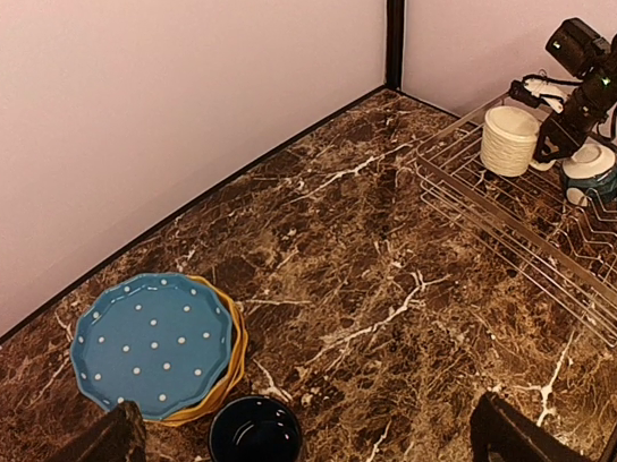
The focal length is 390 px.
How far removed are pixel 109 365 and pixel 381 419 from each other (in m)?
0.31

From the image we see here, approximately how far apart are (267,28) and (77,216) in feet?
1.42

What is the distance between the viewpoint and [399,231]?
0.57 m

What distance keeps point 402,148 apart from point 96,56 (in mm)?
535

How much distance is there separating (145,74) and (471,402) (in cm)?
60.0

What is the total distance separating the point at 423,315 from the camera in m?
0.47

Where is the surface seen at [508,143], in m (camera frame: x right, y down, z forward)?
(0.311, -0.134, 0.539)

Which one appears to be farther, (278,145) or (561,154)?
(278,145)

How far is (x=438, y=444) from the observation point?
0.37 m

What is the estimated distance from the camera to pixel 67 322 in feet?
1.65

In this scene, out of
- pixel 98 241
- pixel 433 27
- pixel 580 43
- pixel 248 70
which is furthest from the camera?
pixel 433 27

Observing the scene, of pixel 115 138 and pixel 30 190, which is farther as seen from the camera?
pixel 115 138

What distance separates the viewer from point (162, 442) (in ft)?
1.27

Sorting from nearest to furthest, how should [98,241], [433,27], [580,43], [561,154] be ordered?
[580,43] → [561,154] → [98,241] → [433,27]

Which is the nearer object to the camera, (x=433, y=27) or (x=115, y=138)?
(x=115, y=138)

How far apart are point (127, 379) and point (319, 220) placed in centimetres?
35.9

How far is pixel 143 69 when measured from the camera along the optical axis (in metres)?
0.48

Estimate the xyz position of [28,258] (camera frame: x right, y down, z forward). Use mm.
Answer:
(-426, 46, 487)

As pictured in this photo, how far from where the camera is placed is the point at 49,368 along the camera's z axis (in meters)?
0.45

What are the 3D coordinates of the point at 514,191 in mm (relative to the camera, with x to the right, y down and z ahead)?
(354, -65, 604)

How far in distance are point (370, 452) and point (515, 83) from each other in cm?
54.6

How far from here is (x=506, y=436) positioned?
75 millimetres

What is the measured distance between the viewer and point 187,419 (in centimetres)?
37.2
